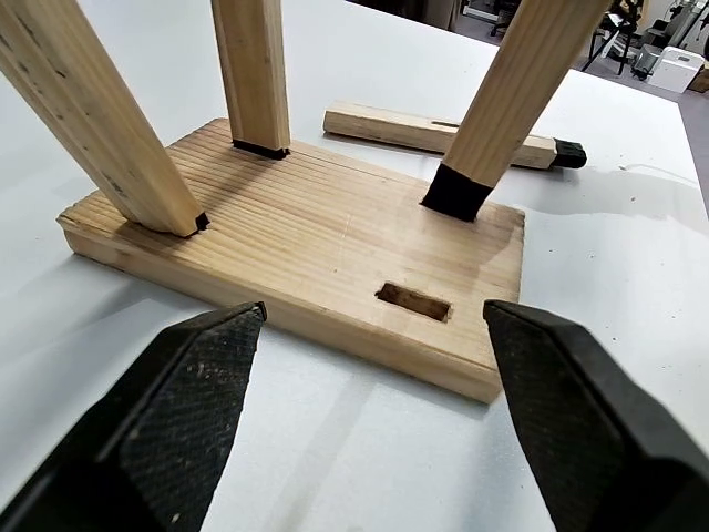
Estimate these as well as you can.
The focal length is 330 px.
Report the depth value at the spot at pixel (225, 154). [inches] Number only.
9.1
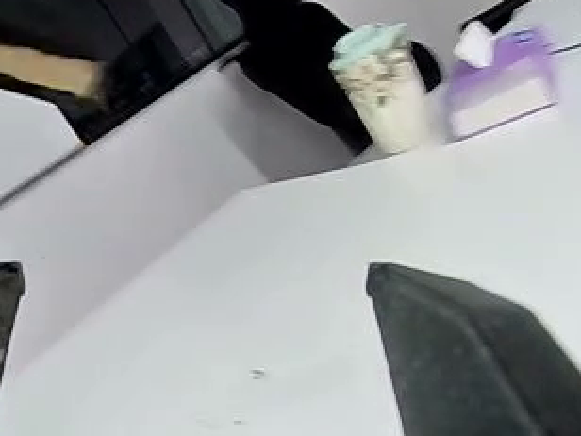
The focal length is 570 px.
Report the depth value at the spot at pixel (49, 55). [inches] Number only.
3.2
